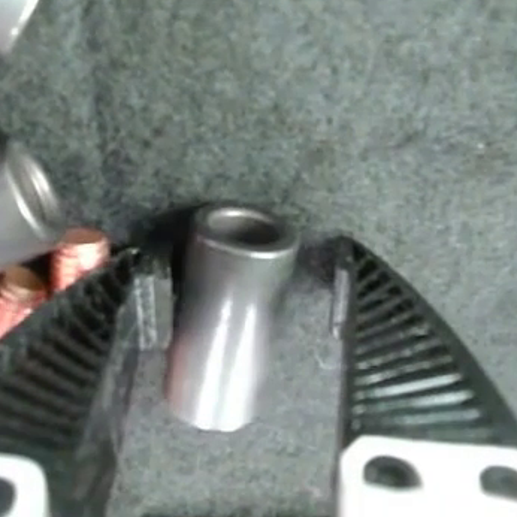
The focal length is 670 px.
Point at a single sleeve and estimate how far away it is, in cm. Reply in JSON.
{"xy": [224, 339], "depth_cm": 11.5}
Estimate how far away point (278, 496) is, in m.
0.152
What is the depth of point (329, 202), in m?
0.123
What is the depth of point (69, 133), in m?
0.111
